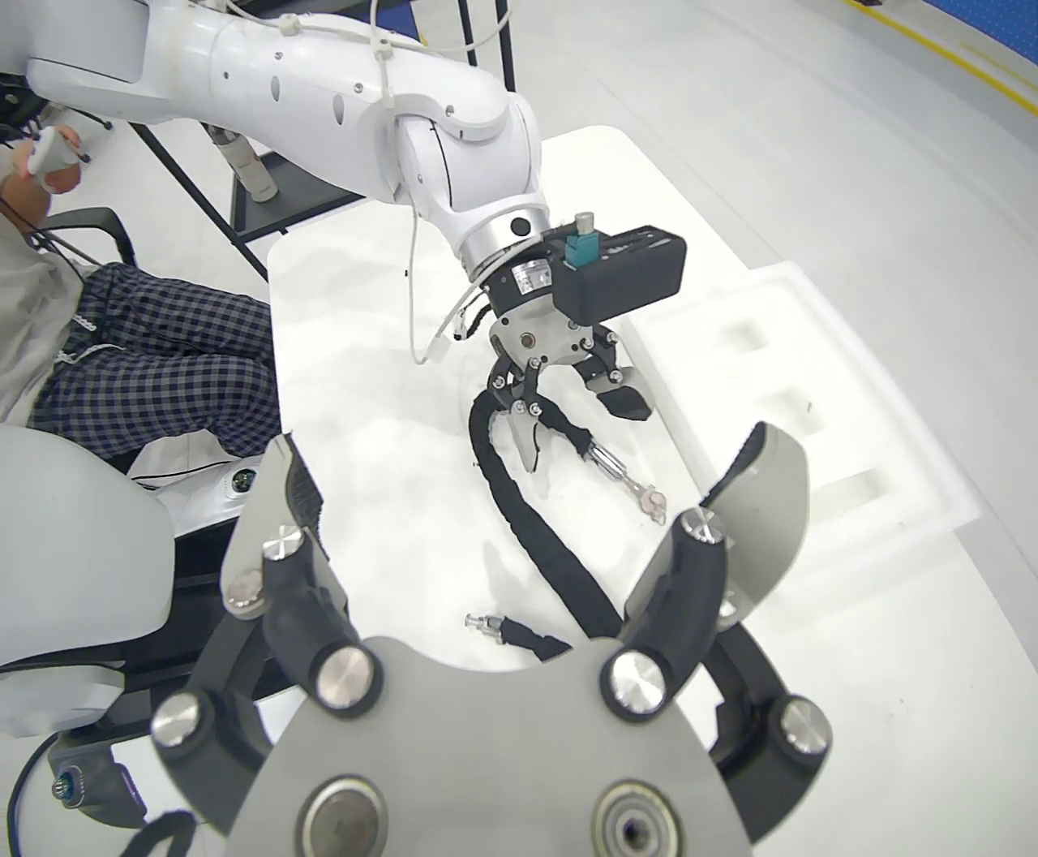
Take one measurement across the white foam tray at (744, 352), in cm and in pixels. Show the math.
Real span: about 29.8 cm
Opposite edges: (694, 296), (886, 557)
Span in pixels = sqrt((886 - 694)^2 + (557 - 296)^2) = 324 px
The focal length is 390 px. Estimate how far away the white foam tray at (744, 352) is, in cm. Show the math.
Distance from the camera = focal length * real span / span in pixels = 390 * 29.8 / 324 = 35.9 cm
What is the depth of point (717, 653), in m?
0.078
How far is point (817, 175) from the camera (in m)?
1.301
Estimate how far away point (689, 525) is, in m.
0.078
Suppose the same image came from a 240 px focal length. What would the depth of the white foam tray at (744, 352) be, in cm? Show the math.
Distance from the camera = focal length * real span / span in pixels = 240 * 29.8 / 324 = 22.1 cm
